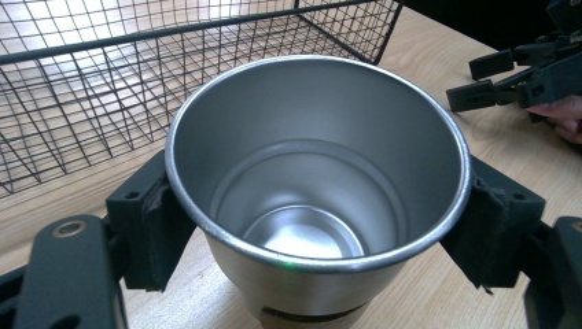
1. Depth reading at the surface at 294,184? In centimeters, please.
13.4 cm
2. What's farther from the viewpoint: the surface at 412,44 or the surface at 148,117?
the surface at 412,44
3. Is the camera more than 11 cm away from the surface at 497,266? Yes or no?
no
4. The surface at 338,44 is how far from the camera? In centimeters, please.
35.9 cm
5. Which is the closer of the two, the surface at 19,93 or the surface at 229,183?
the surface at 229,183
